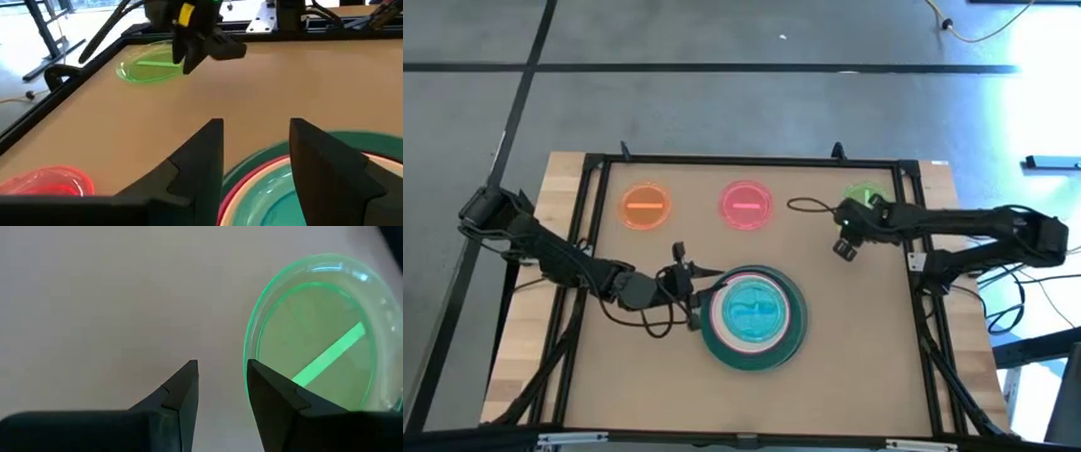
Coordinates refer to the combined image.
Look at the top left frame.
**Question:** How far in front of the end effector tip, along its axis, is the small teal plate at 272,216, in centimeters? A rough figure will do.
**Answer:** roughly 11 cm

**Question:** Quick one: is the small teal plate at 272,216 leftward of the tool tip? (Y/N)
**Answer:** N

